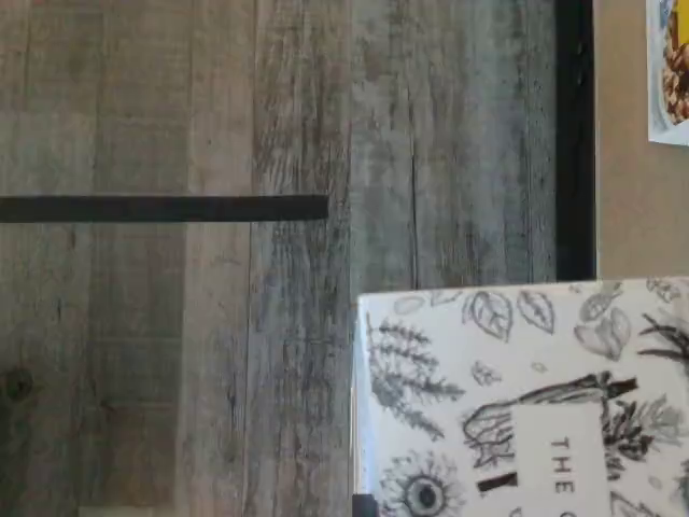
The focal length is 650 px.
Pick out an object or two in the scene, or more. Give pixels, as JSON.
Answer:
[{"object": "white box", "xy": [522, 399]}]

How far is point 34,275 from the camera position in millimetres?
460

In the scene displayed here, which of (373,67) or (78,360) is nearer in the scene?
(78,360)

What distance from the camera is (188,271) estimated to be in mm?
466

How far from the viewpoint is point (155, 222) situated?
46.9cm

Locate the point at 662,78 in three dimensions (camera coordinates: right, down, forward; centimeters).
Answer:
(18.7, -11.6, 39.6)

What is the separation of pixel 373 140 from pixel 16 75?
263 mm

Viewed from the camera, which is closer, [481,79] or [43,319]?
[43,319]

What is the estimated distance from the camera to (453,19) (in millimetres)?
495

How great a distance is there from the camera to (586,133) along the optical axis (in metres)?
0.436

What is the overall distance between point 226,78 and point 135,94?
67 millimetres

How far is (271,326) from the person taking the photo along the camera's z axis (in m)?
0.464

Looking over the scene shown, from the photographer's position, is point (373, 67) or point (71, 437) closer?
point (71, 437)

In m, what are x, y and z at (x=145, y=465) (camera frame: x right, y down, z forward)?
(-0.143, 0.134, 0.450)

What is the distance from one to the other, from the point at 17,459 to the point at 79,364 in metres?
0.075

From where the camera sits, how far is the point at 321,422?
0.459 m

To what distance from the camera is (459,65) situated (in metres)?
0.491

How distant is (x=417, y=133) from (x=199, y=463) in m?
0.284
